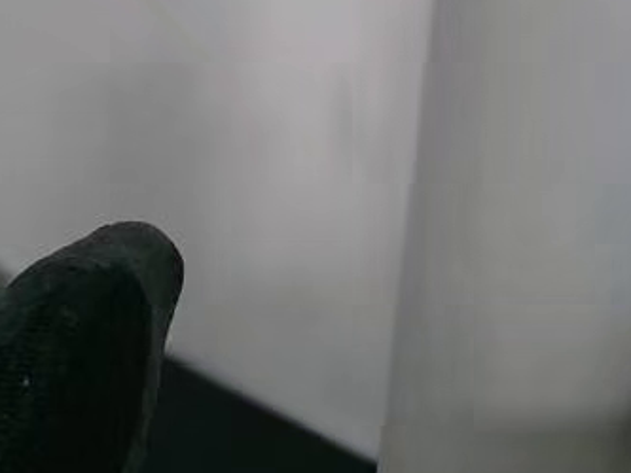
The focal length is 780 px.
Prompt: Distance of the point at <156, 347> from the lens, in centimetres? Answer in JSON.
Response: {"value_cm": 9.2}

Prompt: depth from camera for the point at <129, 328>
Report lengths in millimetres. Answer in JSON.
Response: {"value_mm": 82}

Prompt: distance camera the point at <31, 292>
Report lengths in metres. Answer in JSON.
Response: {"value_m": 0.078}

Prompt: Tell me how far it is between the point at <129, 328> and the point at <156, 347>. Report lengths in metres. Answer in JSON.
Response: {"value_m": 0.011}

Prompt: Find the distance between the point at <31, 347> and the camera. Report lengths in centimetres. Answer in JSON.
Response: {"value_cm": 7.0}

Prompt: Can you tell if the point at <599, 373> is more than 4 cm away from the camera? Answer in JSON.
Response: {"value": true}

